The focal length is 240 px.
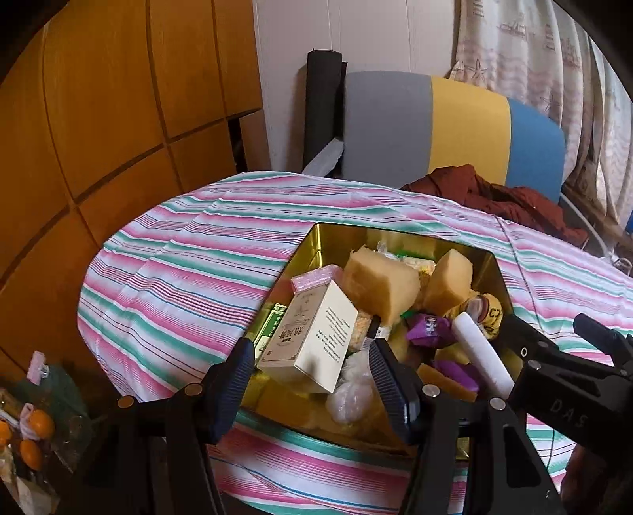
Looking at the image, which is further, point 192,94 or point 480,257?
point 192,94

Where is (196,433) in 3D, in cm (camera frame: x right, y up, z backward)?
(-3.4, -4.6, -5.5)

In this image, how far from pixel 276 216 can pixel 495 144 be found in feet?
3.178

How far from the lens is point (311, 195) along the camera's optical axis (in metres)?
0.513

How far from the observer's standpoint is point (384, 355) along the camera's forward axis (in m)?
0.097

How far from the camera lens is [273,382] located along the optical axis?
0.230 metres

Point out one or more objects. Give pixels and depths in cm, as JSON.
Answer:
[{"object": "gold tin", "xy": [317, 246], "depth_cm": 36.7}, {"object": "white block", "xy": [479, 353], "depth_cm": 16.8}, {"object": "cream box", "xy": [317, 337], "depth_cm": 19.1}]

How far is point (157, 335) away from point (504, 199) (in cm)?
85.8

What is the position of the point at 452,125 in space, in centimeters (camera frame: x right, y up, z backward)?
(57.5, 61.3, -72.1)

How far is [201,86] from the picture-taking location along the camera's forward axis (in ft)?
2.122

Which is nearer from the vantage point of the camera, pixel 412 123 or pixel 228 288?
pixel 228 288

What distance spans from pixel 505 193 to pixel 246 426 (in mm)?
800

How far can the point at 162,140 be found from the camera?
0.581m

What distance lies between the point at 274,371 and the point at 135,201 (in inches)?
26.83

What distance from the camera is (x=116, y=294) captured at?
0.335m

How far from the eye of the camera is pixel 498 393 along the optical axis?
145 mm

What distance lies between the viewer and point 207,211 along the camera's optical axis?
515mm

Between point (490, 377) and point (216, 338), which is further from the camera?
point (216, 338)
